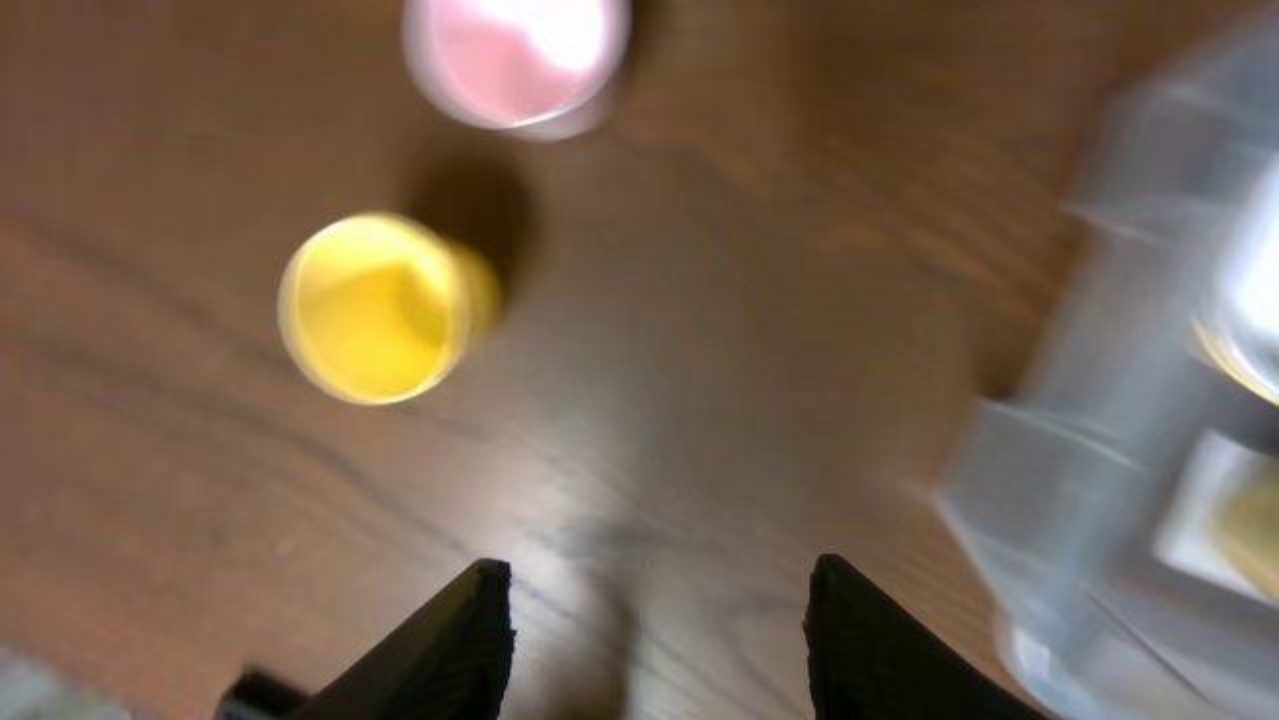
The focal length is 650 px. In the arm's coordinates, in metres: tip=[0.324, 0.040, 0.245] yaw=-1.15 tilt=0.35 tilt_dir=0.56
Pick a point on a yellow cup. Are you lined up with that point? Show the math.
Yellow cup: pixel (388, 293)
Spot straight below the gripper: (667, 372)
Offset right in the picture ≈ -0.143 m
Offset up in the picture ≈ 0.042 m
Picture right, in the arm's axes = (cos(yaw), sin(yaw)) = (cos(-1.15), sin(-1.15)) = (0.408, -0.913)
Picture up, in the arm's axes = (-sin(yaw), cos(yaw)) = (0.913, 0.408)
Move = offset right × picture right + offset up × picture up = -0.143 × (0.408, -0.913) + 0.042 × (0.913, 0.408) = (-0.020, 0.148) m
Goal = tip + move = (0.324, 0.040) + (-0.020, 0.148) = (0.304, 0.188) m
Distance to move = √((-0.020)² + 0.148²) = 0.149 m
Lined up (within 0.02 m)? 0.149 ≥ 0.02, so no
